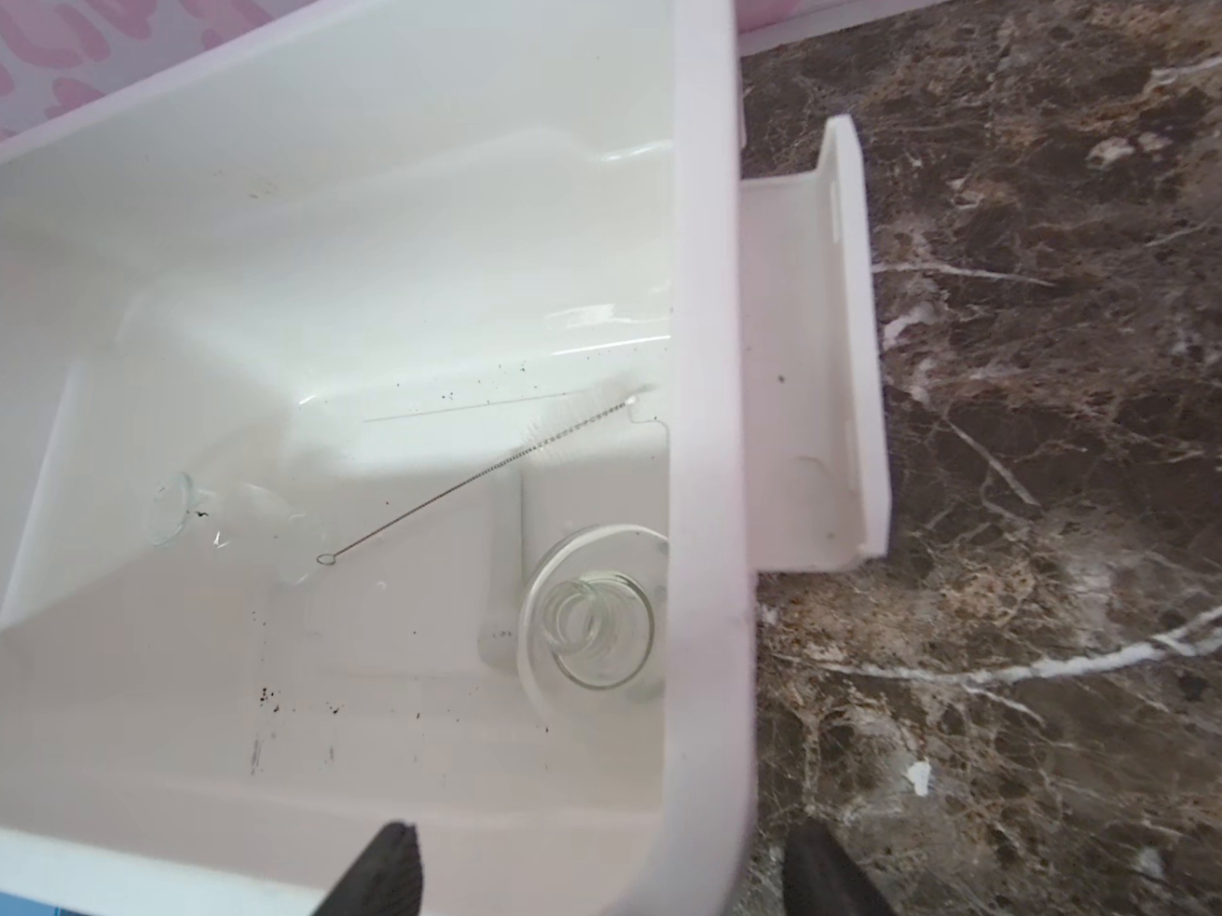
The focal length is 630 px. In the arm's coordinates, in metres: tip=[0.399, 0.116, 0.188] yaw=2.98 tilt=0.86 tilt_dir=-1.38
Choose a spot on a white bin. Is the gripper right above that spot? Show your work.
White bin: pixel (287, 278)
Where the gripper would land: (606, 848)
Gap right in the image ≈ -0.189 m
Gap up in the image ≈ 0.208 m
Image right, in the arm's axes = (cos(yaw), sin(yaw)) = (cos(2.98), sin(2.98)) = (-0.987, 0.161)
Image up, in the arm's axes = (-sin(yaw), cos(yaw)) = (-0.161, -0.987)
Move = gap right × image right + gap up × image up = -0.189 × (-0.987, 0.161) + 0.208 × (-0.161, -0.987) = (0.153, -0.236) m
New position = tip + move = (0.399, 0.116) + (0.153, -0.236) = (0.552, -0.120) m
Length of the move = √(0.153² + (-0.236)²) = 0.281 m
Lined up (within 0.02 m)? 0.281 ≥ 0.02, so no
